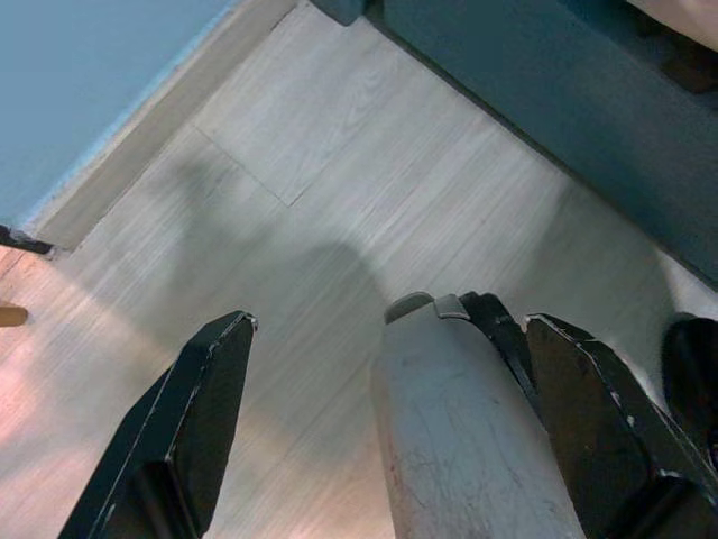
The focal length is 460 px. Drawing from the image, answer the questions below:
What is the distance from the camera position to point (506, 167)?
57.0 centimetres

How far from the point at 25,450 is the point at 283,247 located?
39.4 cm

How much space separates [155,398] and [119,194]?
1.868 feet

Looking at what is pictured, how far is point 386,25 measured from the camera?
596 mm

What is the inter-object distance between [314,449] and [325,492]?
0.050m

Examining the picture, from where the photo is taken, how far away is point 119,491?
0.204 ft

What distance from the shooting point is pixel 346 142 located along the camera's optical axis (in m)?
0.576

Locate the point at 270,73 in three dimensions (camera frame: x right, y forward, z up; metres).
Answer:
(-0.118, 0.587, 0.250)

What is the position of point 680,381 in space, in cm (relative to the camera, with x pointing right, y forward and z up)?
(37.2, 52.7, -13.3)

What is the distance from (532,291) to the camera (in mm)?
561

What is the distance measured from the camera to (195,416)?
7.6 cm

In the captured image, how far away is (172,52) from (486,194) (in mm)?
399

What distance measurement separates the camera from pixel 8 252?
563 millimetres

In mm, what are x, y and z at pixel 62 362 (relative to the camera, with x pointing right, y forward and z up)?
(-366, 553, -116)

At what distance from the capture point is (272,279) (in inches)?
22.31

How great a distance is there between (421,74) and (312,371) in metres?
0.401

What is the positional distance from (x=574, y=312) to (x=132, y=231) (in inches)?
21.96

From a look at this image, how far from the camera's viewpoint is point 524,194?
56.6cm
